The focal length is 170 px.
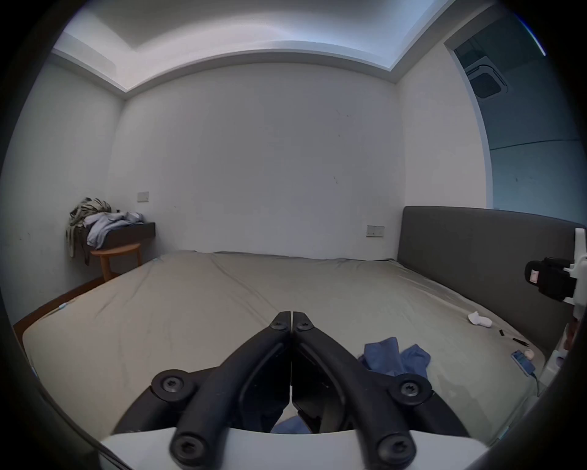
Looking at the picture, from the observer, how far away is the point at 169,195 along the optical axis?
1.270m

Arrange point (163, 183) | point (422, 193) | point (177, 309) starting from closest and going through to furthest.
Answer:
point (177, 309) → point (422, 193) → point (163, 183)

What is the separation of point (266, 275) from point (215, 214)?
0.704m

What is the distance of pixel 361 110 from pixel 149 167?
6.721 ft

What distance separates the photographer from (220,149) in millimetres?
1238

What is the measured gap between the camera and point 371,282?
942mm

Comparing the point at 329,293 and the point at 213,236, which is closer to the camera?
the point at 329,293

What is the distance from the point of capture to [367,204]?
4.441ft

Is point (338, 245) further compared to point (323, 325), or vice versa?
point (338, 245)

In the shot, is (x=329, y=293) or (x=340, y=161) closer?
(x=329, y=293)

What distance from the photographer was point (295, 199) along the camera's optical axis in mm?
1329

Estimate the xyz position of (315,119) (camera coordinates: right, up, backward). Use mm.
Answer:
(183, 964, -1229)

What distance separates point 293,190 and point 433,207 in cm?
105.3

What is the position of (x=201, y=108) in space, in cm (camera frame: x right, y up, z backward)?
(-84.4, 116.5, -116.0)

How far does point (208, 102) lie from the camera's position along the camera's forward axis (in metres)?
1.154

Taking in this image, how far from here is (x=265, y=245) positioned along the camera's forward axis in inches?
54.20

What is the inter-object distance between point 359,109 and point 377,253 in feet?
4.289

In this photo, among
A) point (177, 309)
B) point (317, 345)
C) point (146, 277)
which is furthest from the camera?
point (146, 277)

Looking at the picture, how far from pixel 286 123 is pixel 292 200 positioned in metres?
0.652

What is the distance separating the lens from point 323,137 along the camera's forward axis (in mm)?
1256

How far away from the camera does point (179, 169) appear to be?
1.241m

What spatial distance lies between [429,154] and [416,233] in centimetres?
62.9

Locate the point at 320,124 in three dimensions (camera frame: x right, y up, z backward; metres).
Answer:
(0.220, 0.925, -1.237)
